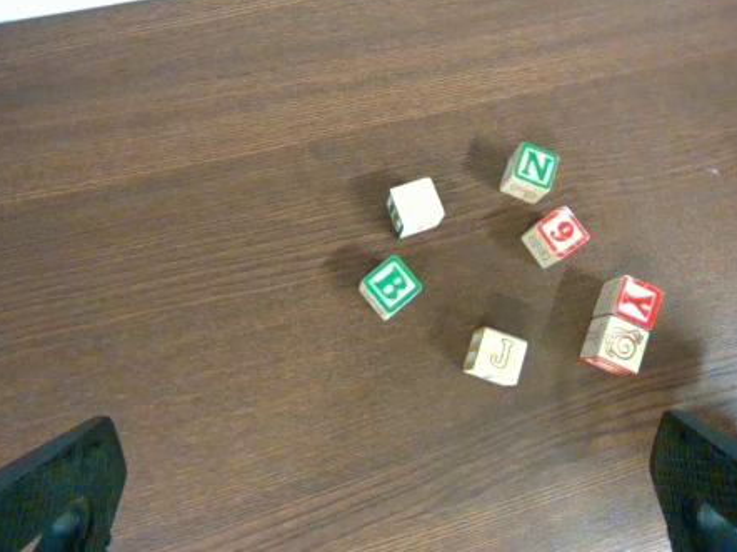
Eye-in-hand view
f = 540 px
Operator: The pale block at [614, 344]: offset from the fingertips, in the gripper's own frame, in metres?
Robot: It's 0.151 m to the right, 0.146 m down and 0.233 m forward.
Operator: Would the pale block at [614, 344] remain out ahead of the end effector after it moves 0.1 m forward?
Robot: yes
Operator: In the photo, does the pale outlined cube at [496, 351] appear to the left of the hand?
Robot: no
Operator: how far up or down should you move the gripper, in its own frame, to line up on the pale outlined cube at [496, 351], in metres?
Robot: The gripper should go 0.144 m down.
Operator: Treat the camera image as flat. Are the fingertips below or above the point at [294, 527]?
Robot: The fingertips appear above the point at [294, 527] in the camera image.
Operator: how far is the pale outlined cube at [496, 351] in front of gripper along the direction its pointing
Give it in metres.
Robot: Something like 0.223 m.
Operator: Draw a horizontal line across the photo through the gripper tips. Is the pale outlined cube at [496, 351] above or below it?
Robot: In the photo, the pale outlined cube at [496, 351] is above the gripper tips.
